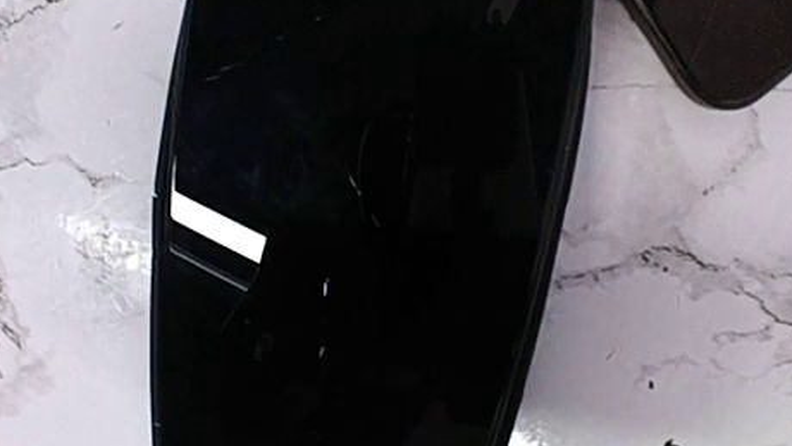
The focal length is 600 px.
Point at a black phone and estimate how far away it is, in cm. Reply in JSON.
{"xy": [374, 109], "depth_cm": 10.1}
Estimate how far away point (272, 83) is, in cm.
10.2
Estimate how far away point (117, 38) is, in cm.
12.2
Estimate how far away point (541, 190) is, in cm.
10.1
